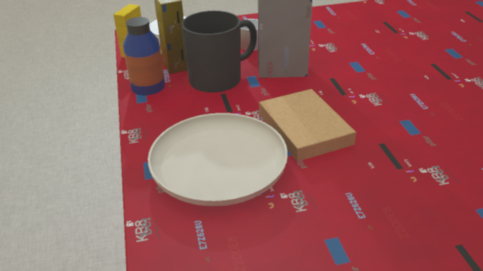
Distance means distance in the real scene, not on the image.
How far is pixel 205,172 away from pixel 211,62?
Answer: Roughly 180 millimeters
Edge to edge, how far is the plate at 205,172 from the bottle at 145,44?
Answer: Roughly 109 millimeters
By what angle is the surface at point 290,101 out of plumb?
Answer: Roughly 90°
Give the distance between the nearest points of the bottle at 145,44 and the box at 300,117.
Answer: Roughly 151 millimeters
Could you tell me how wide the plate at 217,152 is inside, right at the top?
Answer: Roughly 150 millimeters
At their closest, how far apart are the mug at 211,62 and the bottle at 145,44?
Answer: Roughly 33 millimeters
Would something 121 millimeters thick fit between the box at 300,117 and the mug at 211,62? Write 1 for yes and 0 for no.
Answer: 0
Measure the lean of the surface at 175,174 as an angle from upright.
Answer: Roughly 90°
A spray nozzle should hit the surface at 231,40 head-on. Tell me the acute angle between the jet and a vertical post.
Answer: Roughly 89°
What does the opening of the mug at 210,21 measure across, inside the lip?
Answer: Roughly 75 millimeters
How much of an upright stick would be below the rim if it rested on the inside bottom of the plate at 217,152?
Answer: Roughly 16 millimeters
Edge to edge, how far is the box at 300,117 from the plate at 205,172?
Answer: Roughly 7 millimeters
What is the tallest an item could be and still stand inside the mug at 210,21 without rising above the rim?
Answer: Roughly 82 millimeters
